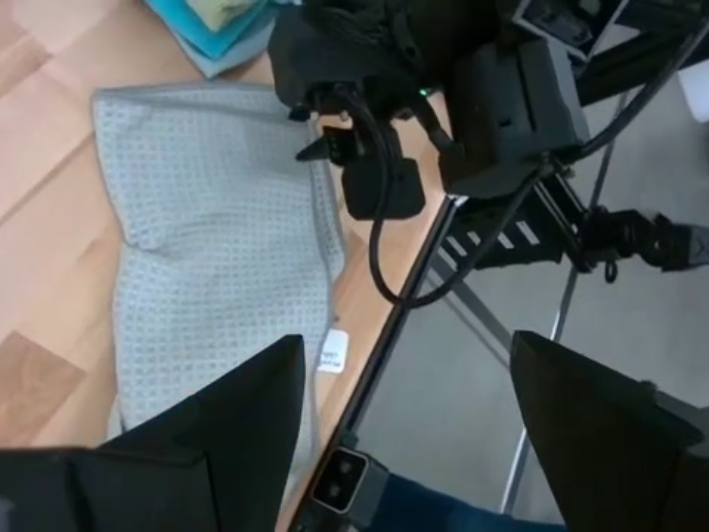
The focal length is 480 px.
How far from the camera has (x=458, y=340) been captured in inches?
73.70

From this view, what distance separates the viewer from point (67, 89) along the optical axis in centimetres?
30.2

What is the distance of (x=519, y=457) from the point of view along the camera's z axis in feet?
6.609

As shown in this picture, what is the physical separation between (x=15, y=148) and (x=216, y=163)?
124mm

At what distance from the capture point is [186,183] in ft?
1.123

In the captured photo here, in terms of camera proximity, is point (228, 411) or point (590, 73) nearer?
point (228, 411)

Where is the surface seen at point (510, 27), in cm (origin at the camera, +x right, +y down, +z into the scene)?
(7.5, -11.5, 22.9)

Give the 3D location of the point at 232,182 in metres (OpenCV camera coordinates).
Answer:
(-0.092, -0.063, 0.365)

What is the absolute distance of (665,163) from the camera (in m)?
3.501

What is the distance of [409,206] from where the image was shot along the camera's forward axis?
0.331 m

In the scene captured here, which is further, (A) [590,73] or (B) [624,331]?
(B) [624,331]

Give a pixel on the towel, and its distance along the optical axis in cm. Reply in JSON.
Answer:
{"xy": [217, 253], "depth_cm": 35.1}

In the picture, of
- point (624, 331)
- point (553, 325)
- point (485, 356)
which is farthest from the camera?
point (624, 331)

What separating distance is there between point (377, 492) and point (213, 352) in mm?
158

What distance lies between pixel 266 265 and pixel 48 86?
0.181 m

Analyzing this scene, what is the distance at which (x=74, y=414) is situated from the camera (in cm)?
28.2

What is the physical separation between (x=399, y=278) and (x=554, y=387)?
38.0 centimetres

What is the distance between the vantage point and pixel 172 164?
338 millimetres
